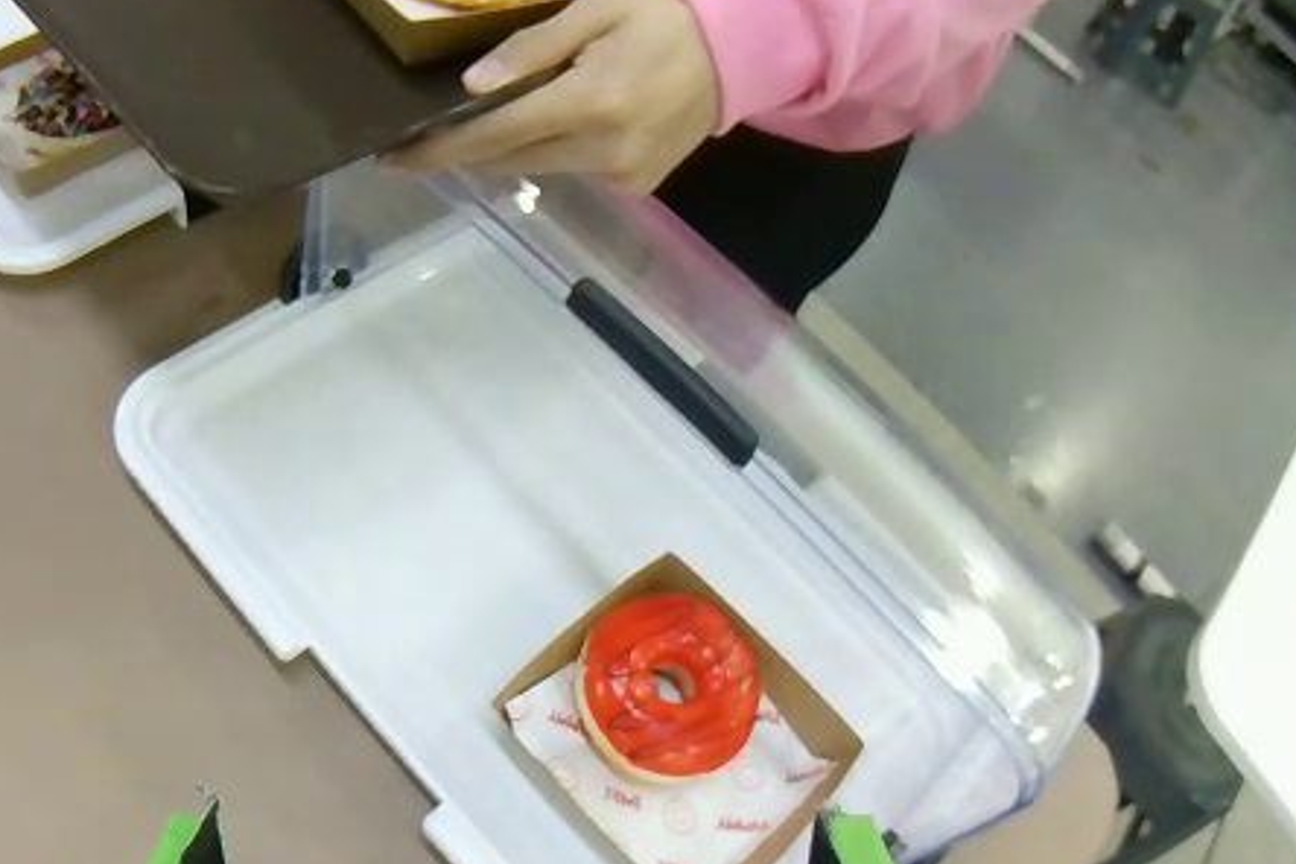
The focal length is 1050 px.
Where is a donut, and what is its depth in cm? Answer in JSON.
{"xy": [681, 640], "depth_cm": 50.3}
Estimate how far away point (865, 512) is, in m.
0.365
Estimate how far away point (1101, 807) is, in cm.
54.2
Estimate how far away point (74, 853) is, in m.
0.448
